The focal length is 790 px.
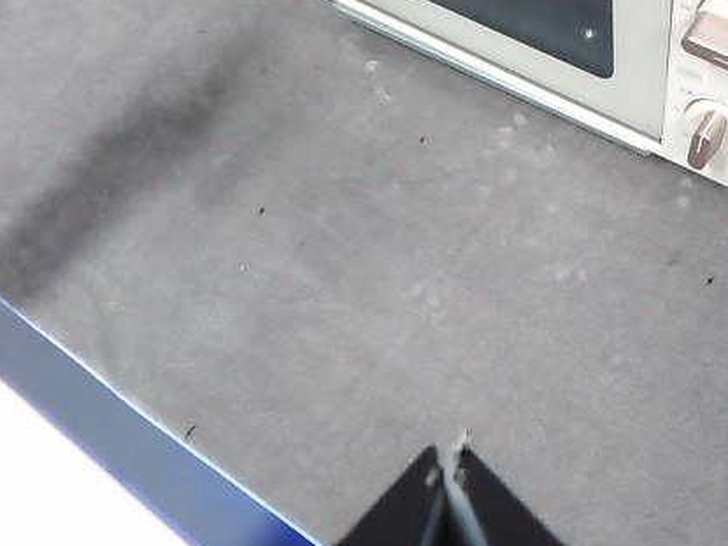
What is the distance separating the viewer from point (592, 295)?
469 mm

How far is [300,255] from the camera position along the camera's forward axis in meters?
0.54

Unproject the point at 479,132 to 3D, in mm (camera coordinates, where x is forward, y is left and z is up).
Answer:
(544, -80, 97)

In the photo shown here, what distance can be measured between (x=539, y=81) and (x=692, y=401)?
0.22 metres

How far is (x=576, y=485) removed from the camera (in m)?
0.42

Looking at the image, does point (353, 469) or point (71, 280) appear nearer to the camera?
point (353, 469)

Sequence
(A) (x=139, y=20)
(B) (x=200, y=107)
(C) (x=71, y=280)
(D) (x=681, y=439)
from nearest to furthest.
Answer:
(D) (x=681, y=439)
(C) (x=71, y=280)
(B) (x=200, y=107)
(A) (x=139, y=20)

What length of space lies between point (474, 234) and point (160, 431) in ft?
0.78

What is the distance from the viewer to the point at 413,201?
53.5 cm

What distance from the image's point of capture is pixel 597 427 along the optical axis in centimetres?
43.4

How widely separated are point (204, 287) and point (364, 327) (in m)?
0.12

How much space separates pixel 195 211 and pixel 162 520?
0.21 metres

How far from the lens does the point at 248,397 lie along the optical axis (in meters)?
0.51

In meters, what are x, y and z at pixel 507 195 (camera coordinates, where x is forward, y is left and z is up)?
(0.516, -0.094, 0.051)

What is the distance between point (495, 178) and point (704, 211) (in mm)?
135

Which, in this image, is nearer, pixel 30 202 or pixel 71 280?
pixel 71 280

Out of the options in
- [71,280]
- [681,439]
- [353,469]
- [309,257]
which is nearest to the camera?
[681,439]

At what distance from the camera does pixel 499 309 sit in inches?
19.00

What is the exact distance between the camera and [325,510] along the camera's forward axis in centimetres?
45.9

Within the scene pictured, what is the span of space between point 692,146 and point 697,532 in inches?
7.99

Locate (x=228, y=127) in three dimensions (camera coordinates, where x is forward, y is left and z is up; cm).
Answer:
(60.8, 9.9, 10.8)

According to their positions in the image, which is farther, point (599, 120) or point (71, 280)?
point (71, 280)

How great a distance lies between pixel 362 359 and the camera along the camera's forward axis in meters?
0.49
